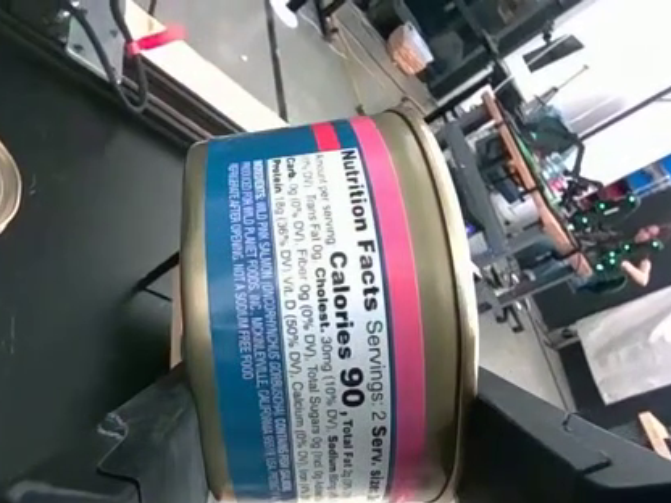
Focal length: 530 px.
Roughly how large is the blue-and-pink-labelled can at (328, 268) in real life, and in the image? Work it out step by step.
True span ≈ 6.7 cm
Edge pixels: (326, 122), (333, 501)
Span in pixels = √((333 - 326)² + (501 - 122)²) = 379 px
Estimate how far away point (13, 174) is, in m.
0.295
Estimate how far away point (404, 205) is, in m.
0.083
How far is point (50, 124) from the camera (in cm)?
40.0
